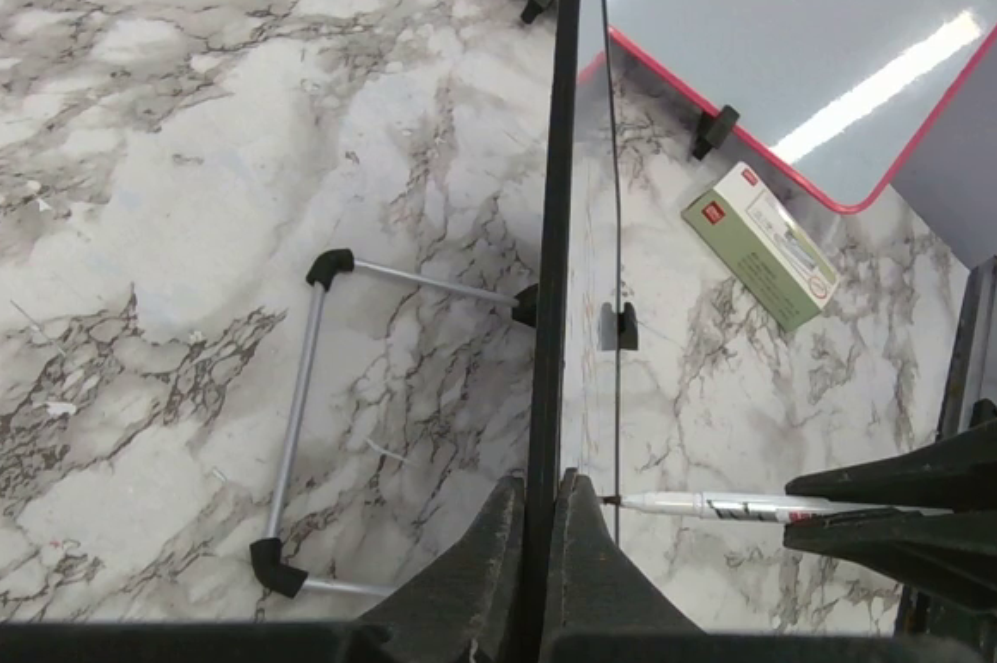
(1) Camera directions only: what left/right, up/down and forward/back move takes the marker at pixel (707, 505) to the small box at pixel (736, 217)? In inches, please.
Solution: Right 2.3 in, then up 6.2 in, then forward 8.8 in
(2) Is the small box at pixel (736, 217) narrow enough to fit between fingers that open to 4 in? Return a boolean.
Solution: True
